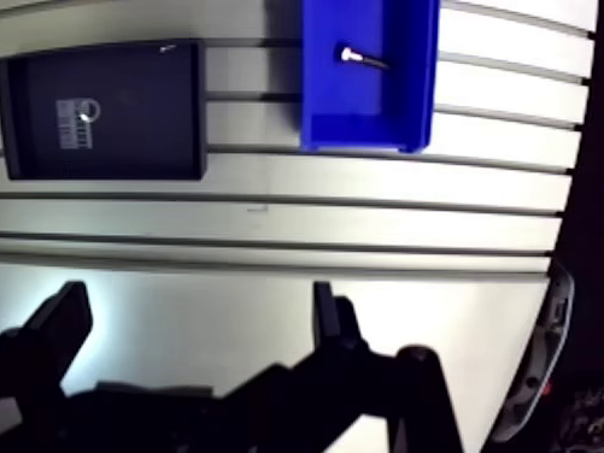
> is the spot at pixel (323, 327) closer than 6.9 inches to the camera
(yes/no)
Yes
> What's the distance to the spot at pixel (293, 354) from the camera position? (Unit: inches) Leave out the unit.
20.4
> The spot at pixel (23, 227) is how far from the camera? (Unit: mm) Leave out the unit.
456
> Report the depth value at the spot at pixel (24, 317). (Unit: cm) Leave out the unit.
49.3
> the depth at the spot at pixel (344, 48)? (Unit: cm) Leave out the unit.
37.1
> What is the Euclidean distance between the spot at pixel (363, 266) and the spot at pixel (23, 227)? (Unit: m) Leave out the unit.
0.382
